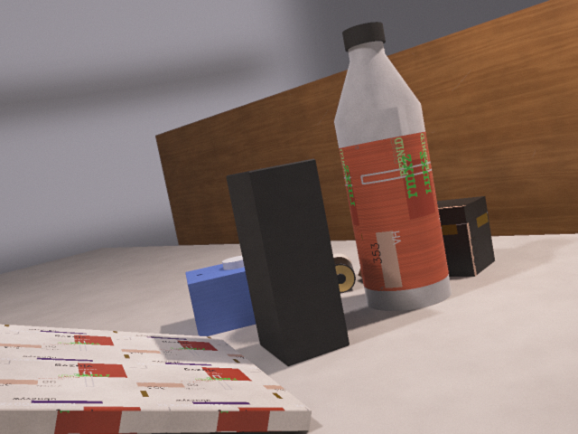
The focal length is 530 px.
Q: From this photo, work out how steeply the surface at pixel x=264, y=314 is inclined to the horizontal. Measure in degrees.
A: ~90°
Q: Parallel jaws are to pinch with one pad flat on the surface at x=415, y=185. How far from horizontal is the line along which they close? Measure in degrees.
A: ~0°
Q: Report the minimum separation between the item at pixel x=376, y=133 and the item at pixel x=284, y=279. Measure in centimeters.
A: ~5 cm
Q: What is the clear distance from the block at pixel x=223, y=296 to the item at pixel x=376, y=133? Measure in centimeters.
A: ~7 cm
